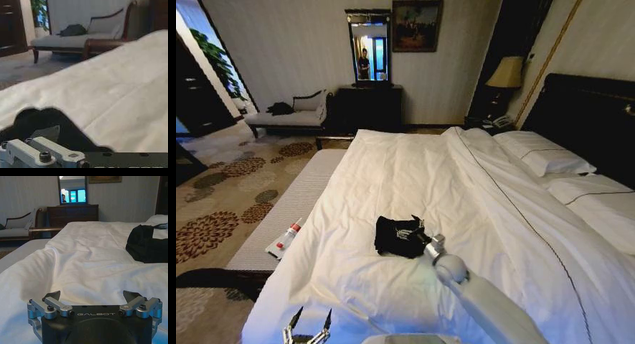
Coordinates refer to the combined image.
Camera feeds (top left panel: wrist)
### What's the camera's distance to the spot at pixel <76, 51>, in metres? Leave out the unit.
3.464

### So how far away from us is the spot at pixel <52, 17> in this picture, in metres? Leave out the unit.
4.465

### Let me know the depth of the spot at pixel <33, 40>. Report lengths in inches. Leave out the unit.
155.1

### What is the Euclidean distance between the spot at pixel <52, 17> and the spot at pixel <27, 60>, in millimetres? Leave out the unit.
918

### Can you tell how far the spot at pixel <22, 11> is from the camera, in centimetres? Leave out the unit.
498.0

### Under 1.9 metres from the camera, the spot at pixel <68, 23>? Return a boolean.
false

